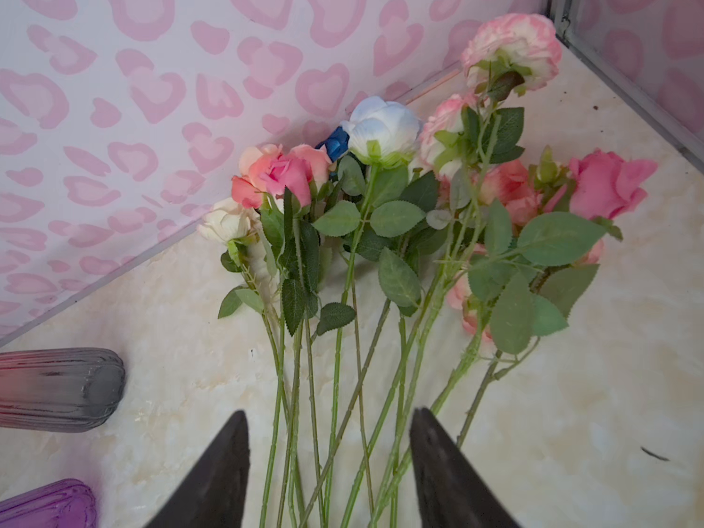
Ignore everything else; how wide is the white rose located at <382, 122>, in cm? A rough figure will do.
~8 centimeters
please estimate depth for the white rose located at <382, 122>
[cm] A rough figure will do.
~31 centimeters
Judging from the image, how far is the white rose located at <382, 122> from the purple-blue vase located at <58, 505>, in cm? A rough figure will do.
~57 centimeters
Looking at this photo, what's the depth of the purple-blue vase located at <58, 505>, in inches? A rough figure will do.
~15 inches
